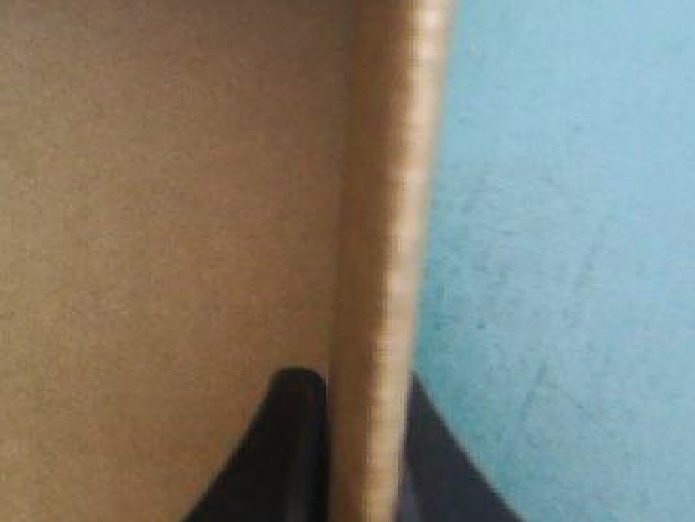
**Question:** Does pixel 524,362 appear deeper in the image than pixel 63,336? Reply YES or NO.
**Answer:** YES

**Question:** Identify whichever of pixel 29,311 and pixel 494,261 lies farther from the camera.
**Answer:** pixel 494,261

**Question:** How much distance separates the camera from pixel 555,431?
**Answer:** roughly 12.8 inches

**Question:** Depth to pixel 457,237, please.
**Answer:** roughly 13.3 inches

